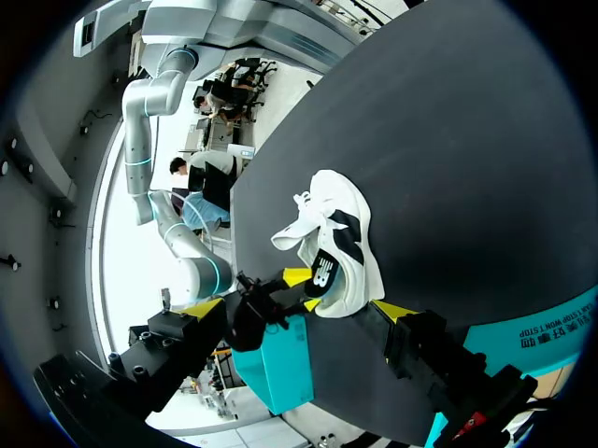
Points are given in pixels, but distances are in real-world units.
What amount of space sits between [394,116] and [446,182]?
16.2cm

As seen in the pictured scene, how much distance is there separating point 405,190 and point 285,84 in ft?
9.442

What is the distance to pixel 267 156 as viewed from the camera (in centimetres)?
73.8

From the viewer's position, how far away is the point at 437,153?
23.6cm

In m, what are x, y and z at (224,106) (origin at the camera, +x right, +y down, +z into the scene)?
(-1.258, -2.118, 2.788)

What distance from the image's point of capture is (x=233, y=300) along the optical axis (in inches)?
11.63

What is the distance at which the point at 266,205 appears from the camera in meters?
0.717

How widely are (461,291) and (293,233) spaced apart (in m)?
0.273

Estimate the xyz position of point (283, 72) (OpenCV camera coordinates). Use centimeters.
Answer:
(-21.5, -247.5, 239.5)

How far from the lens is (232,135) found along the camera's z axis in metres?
3.144

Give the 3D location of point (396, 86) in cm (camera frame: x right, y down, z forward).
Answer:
(19.7, -28.3, 27.9)

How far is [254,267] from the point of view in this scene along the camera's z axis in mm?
802

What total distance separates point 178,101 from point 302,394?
919mm

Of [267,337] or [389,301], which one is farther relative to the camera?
[267,337]

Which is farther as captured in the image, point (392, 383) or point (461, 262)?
point (392, 383)

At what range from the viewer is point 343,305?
28.8 centimetres

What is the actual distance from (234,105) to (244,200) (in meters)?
2.871

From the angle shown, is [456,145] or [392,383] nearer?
[456,145]

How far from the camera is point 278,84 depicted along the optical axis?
248.5 cm

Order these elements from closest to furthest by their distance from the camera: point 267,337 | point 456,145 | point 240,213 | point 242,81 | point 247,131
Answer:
point 456,145
point 267,337
point 240,213
point 242,81
point 247,131

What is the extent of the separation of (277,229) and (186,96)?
4.606 metres

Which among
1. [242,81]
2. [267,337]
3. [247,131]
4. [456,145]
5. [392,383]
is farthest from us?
[247,131]

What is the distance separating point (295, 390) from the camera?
0.420 m
